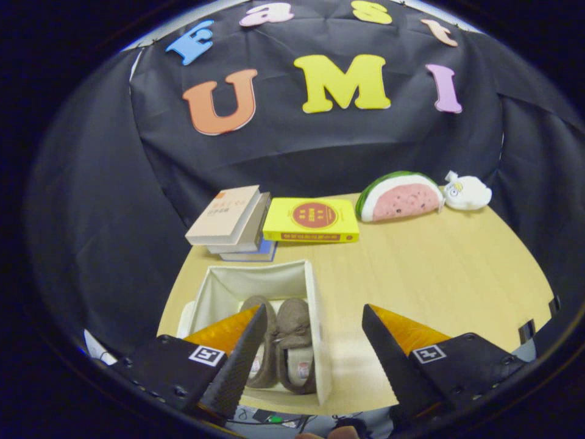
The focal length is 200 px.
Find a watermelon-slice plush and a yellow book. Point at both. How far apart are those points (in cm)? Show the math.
Watermelon-slice plush: at (402, 194), depth ≈ 55.5 cm
Yellow book: at (304, 220), depth ≈ 56.5 cm
Difference in the image plane ≈ 30.7 cm
Depth difference = 56.5 - 55.5 = 1.0 cm
Total distance = √(difference in the image plane² + depth difference²) = √(30.7² + 1.0²) = 30.7 cm
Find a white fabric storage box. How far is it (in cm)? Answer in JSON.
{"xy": [283, 281], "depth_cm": 34.7}
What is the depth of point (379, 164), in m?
0.79
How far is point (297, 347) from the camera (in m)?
0.29
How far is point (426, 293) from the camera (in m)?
0.37
